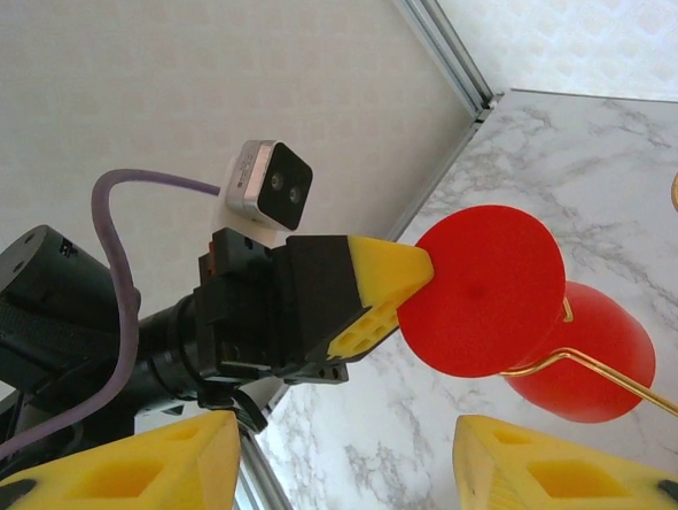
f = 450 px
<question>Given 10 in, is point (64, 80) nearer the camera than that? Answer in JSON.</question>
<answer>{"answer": false}</answer>
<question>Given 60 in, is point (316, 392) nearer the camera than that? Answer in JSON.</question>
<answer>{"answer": true}</answer>
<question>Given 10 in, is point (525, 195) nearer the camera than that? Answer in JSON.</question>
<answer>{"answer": false}</answer>
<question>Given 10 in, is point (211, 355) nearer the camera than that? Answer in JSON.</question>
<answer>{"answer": true}</answer>
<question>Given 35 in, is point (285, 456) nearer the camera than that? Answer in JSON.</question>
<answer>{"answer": true}</answer>
